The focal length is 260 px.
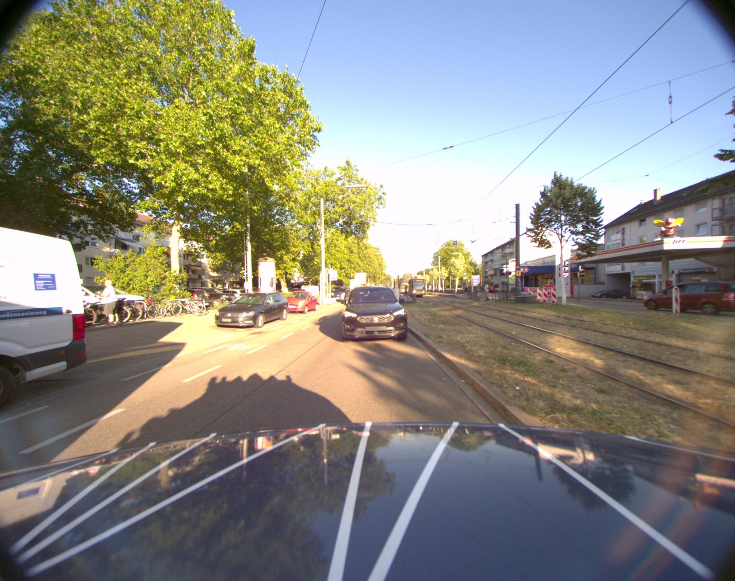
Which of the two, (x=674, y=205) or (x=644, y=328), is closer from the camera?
(x=644, y=328)

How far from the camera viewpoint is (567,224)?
47.7ft

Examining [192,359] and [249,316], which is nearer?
[192,359]

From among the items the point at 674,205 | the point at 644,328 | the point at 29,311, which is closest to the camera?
the point at 29,311

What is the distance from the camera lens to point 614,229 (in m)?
42.6

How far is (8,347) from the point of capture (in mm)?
3552

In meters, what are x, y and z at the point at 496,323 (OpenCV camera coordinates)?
(5.39, 1.28, 10.94)

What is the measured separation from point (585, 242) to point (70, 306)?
2072 cm

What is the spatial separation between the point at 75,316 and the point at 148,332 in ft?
20.6

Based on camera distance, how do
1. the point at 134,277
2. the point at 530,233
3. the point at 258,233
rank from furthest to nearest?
the point at 258,233
the point at 530,233
the point at 134,277

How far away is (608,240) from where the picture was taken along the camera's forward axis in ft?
144

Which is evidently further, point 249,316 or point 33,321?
point 249,316

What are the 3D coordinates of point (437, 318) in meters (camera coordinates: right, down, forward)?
(3.23, 1.20, 12.16)

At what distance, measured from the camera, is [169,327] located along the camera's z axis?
10.7 m

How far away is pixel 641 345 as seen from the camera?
21.5 ft

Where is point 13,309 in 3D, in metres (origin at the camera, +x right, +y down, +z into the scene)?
(-4.98, 0.22, 3.61)

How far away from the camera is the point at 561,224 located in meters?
15.9

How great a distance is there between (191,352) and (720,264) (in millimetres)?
48699

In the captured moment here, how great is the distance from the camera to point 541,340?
7620 mm

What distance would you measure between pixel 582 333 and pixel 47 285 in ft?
42.0

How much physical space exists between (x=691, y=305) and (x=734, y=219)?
91.6ft

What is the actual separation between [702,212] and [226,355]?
4999cm

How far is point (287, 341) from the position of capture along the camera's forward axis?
8555 mm
